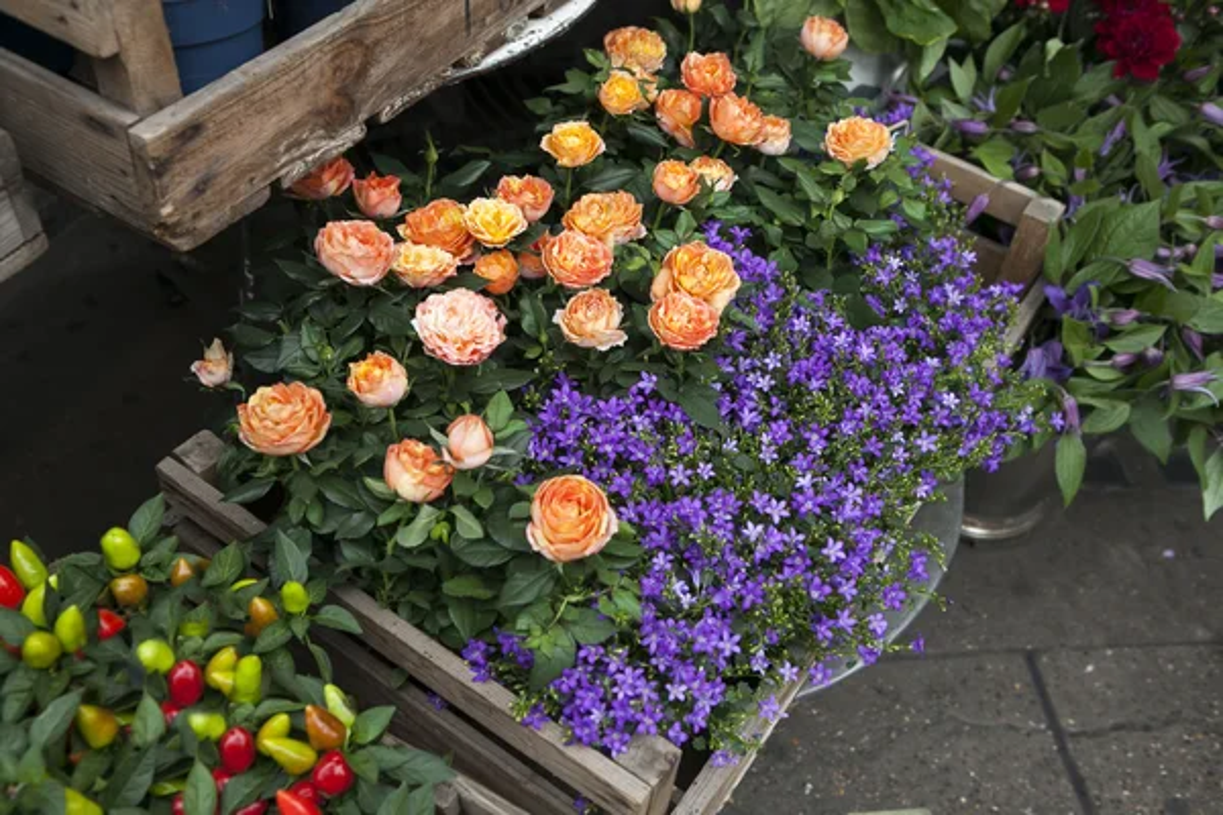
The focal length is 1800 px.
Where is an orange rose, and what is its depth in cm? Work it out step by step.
Position in the image: (284, 420)
Opposite edges: (239, 426), (329, 414)
Apparent size = √((329 - 239)² + (426 - 414)²) = 91 px
Actual size ≈ 5.1 cm
Distance from the camera = focal length × actual size / apparent size = 1800 × 5.1 / 91 = 100.9 cm
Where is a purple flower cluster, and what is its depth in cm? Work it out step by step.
Position in the image: (777, 490)
Opposite edges: (573, 738), (973, 257)
Apparent size = √((973 - 573)² + (738 - 257)²) = 626 px
Actual size ≈ 38.6 cm
Distance from the camera = focal length × actual size / apparent size = 1800 × 38.6 / 626 = 111.0 cm
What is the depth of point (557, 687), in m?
1.025
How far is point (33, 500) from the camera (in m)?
1.558
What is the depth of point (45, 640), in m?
0.934
